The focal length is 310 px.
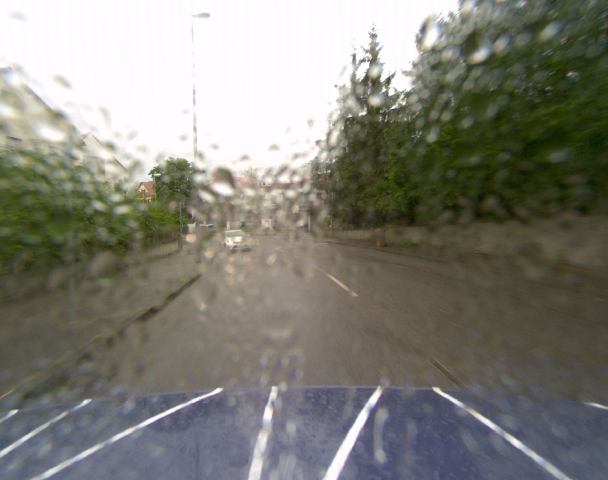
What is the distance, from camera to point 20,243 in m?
6.46

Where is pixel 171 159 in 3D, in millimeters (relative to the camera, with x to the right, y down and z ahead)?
(-27412, -16476, 61486)

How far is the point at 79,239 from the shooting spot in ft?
26.2

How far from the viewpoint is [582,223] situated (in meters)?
8.50

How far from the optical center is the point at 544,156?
28.3 ft

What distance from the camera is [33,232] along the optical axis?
6817mm

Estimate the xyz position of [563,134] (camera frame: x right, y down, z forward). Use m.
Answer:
(5.26, -2.19, 6.90)

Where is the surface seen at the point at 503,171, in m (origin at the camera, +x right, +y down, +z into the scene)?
(5.22, -1.83, 8.80)

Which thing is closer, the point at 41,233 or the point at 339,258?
the point at 41,233

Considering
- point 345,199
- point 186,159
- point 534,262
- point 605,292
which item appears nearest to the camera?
point 605,292

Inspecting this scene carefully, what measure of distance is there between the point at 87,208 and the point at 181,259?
7.68 metres

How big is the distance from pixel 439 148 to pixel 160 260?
43.0 feet

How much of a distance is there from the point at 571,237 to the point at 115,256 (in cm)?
1363

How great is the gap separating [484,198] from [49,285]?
44.7ft

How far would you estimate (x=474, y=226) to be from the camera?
40.9 feet

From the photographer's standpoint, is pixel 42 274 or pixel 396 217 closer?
pixel 42 274

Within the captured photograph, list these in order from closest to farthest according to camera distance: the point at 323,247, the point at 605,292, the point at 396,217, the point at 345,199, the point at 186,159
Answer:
the point at 605,292 → the point at 396,217 → the point at 323,247 → the point at 345,199 → the point at 186,159

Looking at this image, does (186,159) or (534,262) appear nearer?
(534,262)

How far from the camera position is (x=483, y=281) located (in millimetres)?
8422

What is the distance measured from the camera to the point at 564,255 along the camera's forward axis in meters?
8.84

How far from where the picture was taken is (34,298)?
21.5 feet

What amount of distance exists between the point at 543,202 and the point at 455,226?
4869mm

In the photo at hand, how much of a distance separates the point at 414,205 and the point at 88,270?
1267cm
